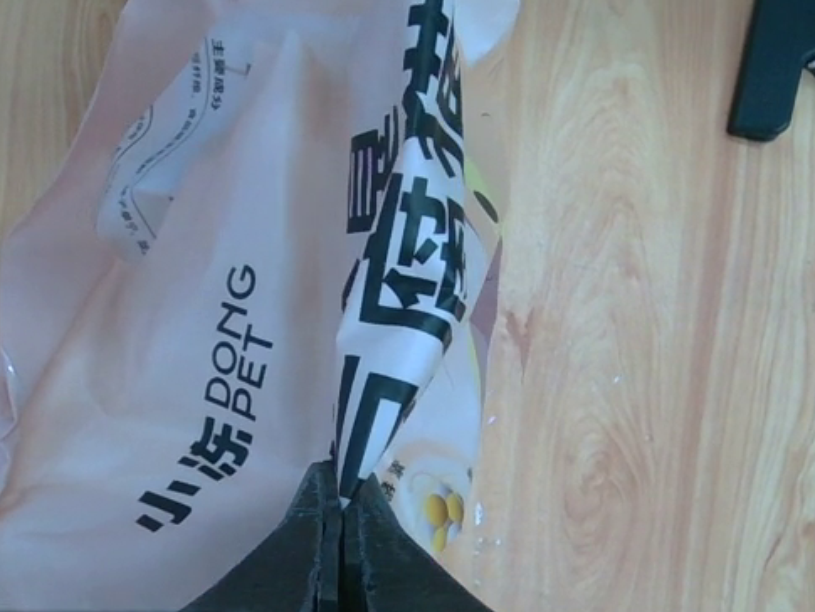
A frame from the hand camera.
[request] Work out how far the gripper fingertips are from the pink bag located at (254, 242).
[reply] 5.2 cm.
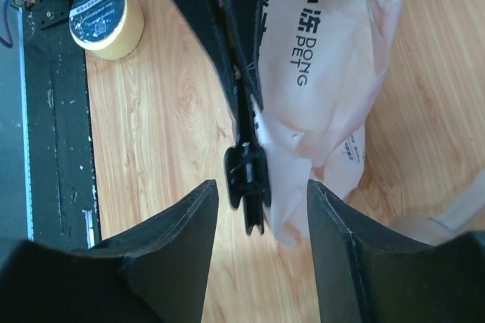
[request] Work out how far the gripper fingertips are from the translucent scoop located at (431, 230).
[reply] 20.2 cm.
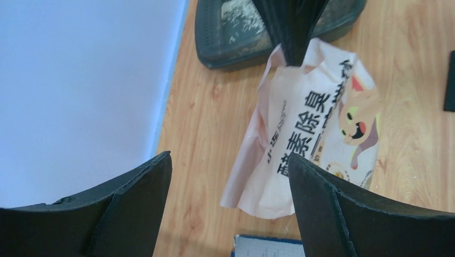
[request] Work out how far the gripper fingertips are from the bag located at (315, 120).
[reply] 14.2 cm.
